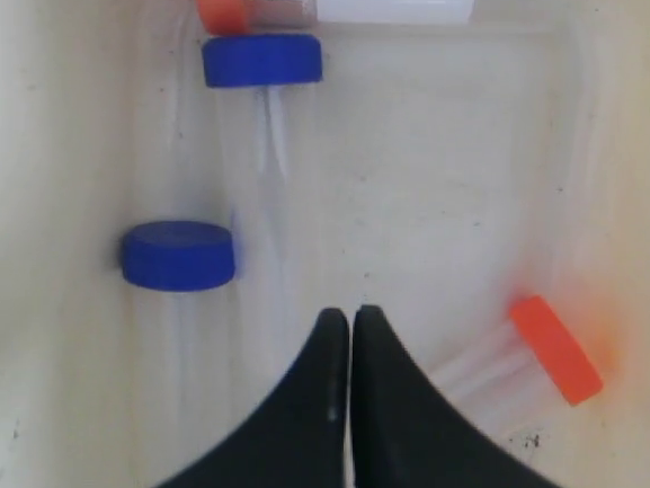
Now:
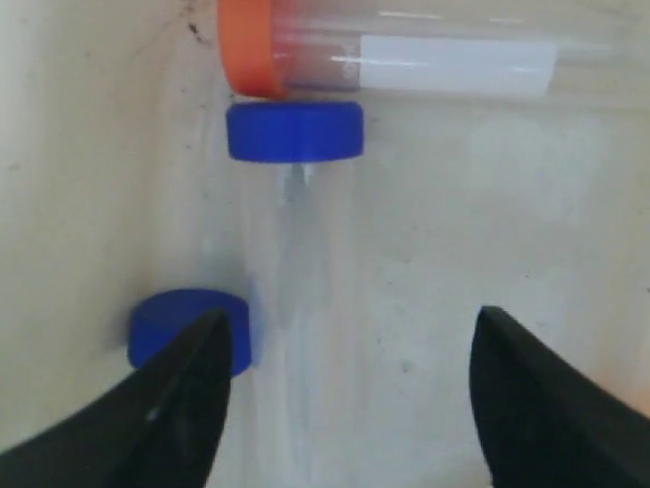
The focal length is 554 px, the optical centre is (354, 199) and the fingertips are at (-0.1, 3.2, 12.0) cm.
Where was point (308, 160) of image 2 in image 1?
[277, 84]
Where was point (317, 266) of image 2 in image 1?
[288, 186]
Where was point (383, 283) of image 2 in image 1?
[345, 199]
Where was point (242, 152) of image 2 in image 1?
[220, 79]
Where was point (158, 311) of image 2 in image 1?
[146, 237]
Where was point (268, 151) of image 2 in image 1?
[243, 77]
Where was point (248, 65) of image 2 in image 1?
[221, 5]
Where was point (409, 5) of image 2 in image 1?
out of view
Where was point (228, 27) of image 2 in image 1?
out of view
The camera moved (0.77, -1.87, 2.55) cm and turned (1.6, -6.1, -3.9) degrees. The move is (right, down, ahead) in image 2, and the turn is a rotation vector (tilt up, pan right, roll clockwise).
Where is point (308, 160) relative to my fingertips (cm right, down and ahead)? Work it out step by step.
In image 1: (277, 84)
Lens distortion: small
Without the rotation = (277, 84) rotated by (-1.6, 6.1, 3.9) degrees = (344, 98)
Shift in y = 98 - 160 = -62 px
Pixels from centre = 98 - 199 = -101 px
Depth = (focal length * move down - pixels from centre * move ahead) / shift = (554 * (-1.87) - (-101) * 2.55) / (-62) = (-1035.98 - (-257.55)) / (-62) = -778.43 / (-62) = 12.6 cm
Right of the camera = (x - centre x) * depth / focal length = (308 - 354) * 12.6 / 554 = -1.0 cm
Down from the camera = (y - centre y) * depth / focal length = (160 - 199) * 12.6 / 554 = -0.9 cm
From the fingertips = (right, down, depth) - fingertips = (-1.0, -0.9, 12.6) - (-0.1, 3.2, 12.0) = (-0.9, -4.1, 0.6) cm
Would the fingertips close on that exact spot? no
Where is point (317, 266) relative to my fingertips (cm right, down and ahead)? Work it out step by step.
In image 1: (288, 186)
Lens distortion: small
Without the rotation = (288, 186) rotated by (-1.6, 6.1, 3.9) degrees = (348, 199)
Shift in y = 199 - 266 = -67 px
Pixels from centre = 199 - 199 = 0 px
Depth = (focal length * move down - pixels from centre * move ahead) / shift = (554 * (-1.87) - 0 * 2.55) / (-67) = (-1035.98 - 0) / (-67) = -1035.98 / (-67) = 15.5 cm
Right of the camera = (x - centre x) * depth / focal length = (317 - 354) * 15.5 / 554 = -1.0 cm
Down from the camera = (y - centre y) * depth / focal length = (266 - 199) * 15.5 / 554 = 1.9 cm
From the fingertips = (right, down, depth) - fingertips = (-1.0, 1.9, 15.5) - (-0.1, 3.2, 12.0) = (-0.9, -1.3, 3.5) cm
Would the fingertips close on that exact spot? no
